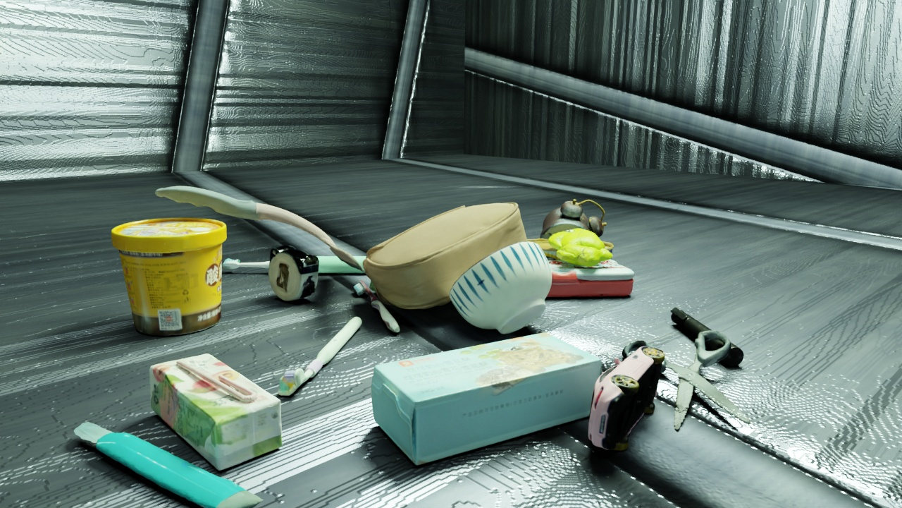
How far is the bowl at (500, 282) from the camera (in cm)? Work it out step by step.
Endpoints: (459, 313), (547, 259)
Actual span: about 11.5 cm
Span in the image = sqrt((547 - 459)^2 + (313 - 259)^2) = 103 px
Focal length: about 650 px
Distance from the camera = focal length * actual span / span in the image = 650 * 11.5 / 103 = 72.6 cm
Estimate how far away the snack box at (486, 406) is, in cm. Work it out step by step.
Endpoints: (373, 415), (601, 371)
Actual span: about 18.4 cm
Span in the image = sqrt((601 - 373)^2 + (415 - 371)^2) = 232 px
Distance from the camera = focal length * actual span / span in the image = 650 * 18.4 / 232 = 51.6 cm
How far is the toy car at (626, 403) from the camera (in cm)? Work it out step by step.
Endpoints: (638, 341), (610, 450)
Actual span: about 8.8 cm
Span in the image = sqrt((638 - 610)^2 + (450 - 341)^2) = 113 px
Distance from the camera = focal length * actual span / span in the image = 650 * 8.8 / 113 = 50.6 cm
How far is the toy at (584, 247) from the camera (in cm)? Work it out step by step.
Endpoints: (554, 254), (612, 254)
Actual span: about 7.9 cm
Span in the image = 612 - 554 = 58 px
Distance from the camera = focal length * actual span / span in the image = 650 * 7.9 / 58 = 88.5 cm
